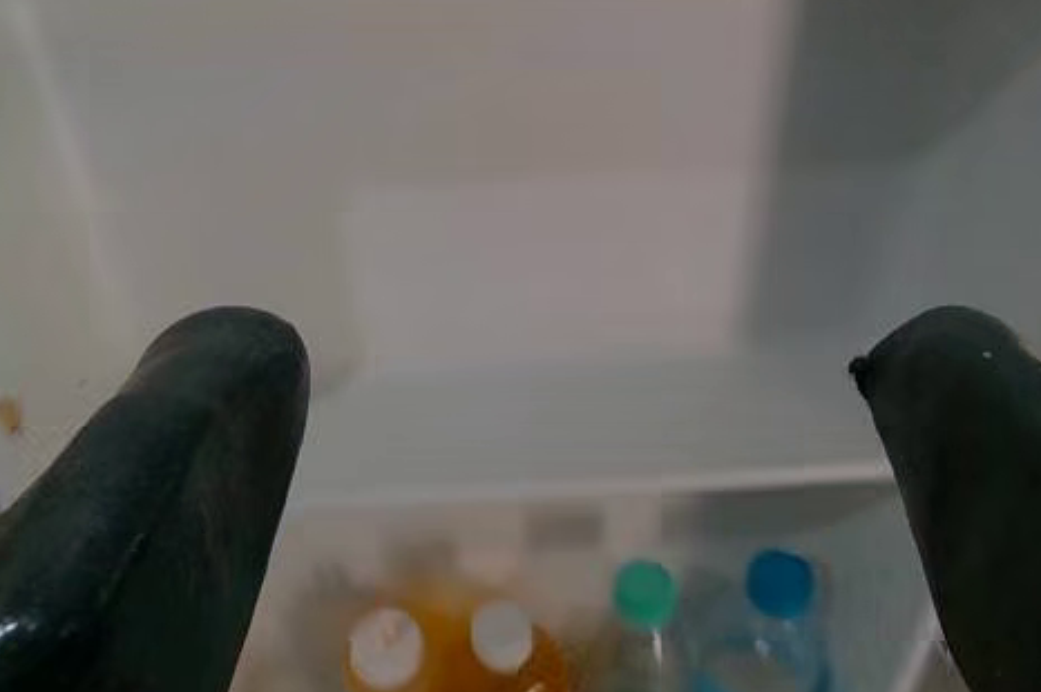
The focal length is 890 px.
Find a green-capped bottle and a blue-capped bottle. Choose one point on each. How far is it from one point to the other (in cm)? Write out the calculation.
Green-capped bottle: at (642, 617), depth ≈ 42.9 cm
Blue-capped bottle: at (765, 650), depth ≈ 42.4 cm
Gap across the image ≈ 6.0 cm
Depth gap = 42.9 - 42.4 = 0.5 cm
Distance = √(gap across the image² + depth gap²) = √(6.0² + 0.5²) = 6.0 cm
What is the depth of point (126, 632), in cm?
6.0
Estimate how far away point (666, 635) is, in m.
0.45
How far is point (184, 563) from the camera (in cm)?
6.8
